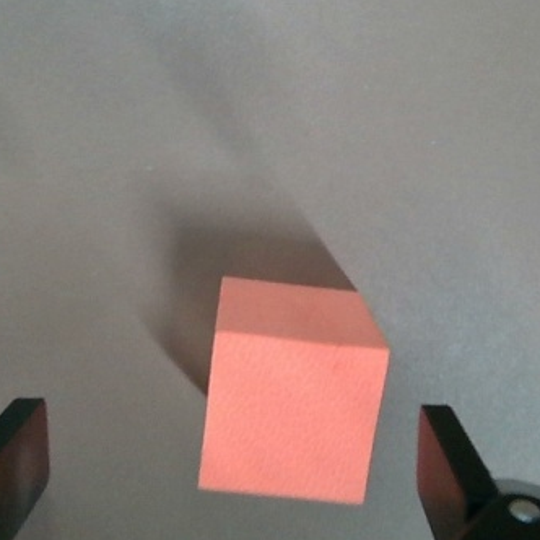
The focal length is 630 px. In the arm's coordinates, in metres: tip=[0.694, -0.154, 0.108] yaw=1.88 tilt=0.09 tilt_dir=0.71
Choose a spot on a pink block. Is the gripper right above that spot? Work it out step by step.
Pink block: at (298, 361)
Spot straight below the gripper: (237, 359)
Offset right in the picture ~ 0.021 m
Offset up in the picture ~ -0.001 m
Picture right, in the arm's axes = (cos(yaw), sin(yaw)) = (cos(1.88), sin(1.88)) = (-0.304, 0.953)
Picture up, in the arm's axes = (-sin(yaw), cos(yaw)) = (-0.953, -0.304)
Move = offset right * picture right + offset up * picture up = 0.021 * (-0.304, 0.953) + (-0.001) * (-0.953, -0.304) = (-0.005, 0.020) m
Target = tip + move = (0.694, -0.154) + (-0.005, 0.020) = (0.689, -0.134) m
Distance to move = sqrt((-0.005)**2 + 0.020**2) = 0.021 m
Lined up (within 0.02 m)? 0.021 >= 0.02, so no
